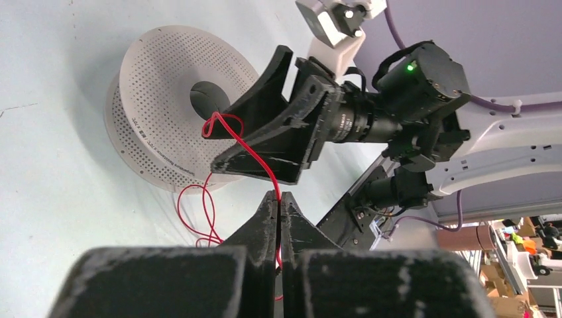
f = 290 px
Input: Looking at this photo, what's the depth of the spool at pixel x=158, y=99?
Output: 11.5 inches.
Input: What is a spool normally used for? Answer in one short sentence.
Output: It is used for winding and storing cord, wire or similar material.
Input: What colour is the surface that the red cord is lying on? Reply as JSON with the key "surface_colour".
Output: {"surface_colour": "white"}
Input: Work out which of the spot at pixel x=356, y=40 and the spot at pixel x=475, y=134 is closer to the camera.
Output: The spot at pixel x=356, y=40.
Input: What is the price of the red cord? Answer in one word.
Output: Unknown
